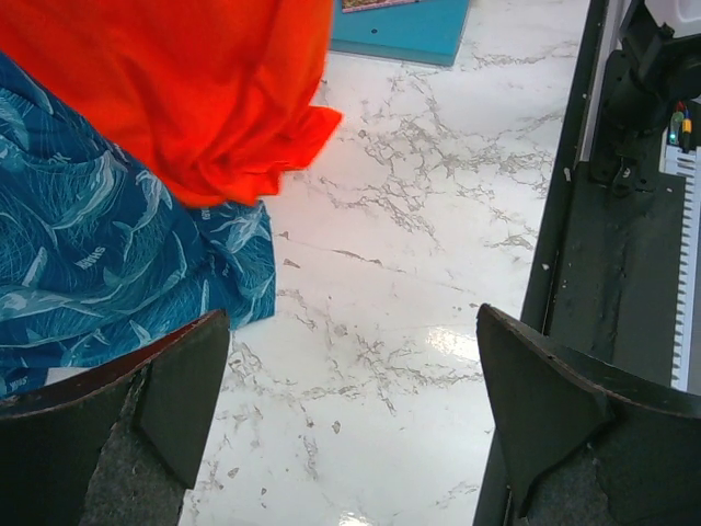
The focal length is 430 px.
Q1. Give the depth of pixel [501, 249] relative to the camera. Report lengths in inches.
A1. 18.1 in

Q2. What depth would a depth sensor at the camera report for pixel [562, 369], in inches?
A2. 3.5 in

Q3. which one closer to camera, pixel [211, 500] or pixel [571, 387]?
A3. pixel [571, 387]

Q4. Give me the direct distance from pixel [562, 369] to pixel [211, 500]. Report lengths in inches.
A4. 15.7 in

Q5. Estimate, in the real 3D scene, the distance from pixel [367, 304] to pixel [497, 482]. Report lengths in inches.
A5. 8.0 in

